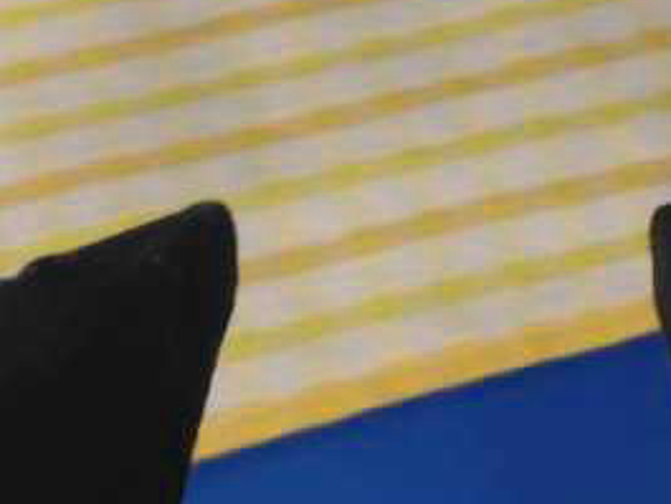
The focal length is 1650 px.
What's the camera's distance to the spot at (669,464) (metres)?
Estimated at 0.303 m.
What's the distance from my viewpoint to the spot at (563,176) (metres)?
Depth: 0.322 m.
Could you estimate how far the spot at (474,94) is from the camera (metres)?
The camera is 0.329 m from the spot at (474,94).
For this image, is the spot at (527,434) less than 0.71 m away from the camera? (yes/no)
Yes.
